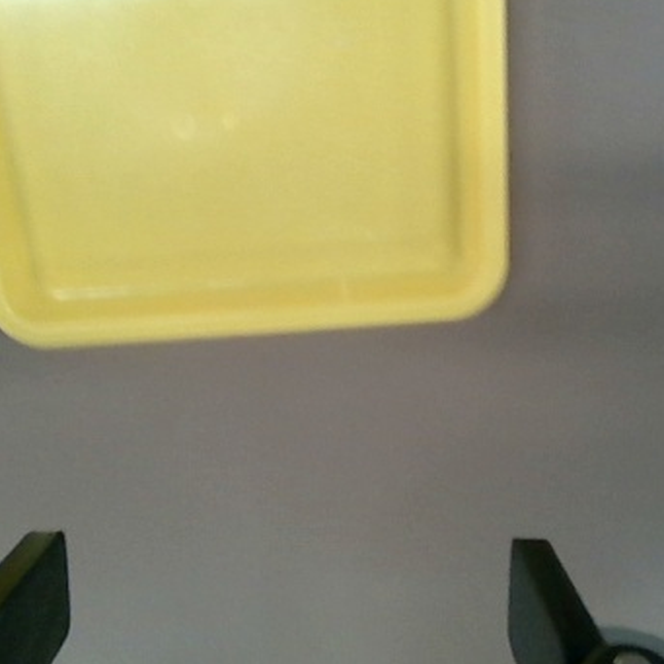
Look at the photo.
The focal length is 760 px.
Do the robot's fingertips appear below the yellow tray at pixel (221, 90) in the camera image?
yes

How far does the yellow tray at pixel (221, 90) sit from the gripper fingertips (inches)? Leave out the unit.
14.0

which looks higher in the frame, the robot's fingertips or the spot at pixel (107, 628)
the robot's fingertips

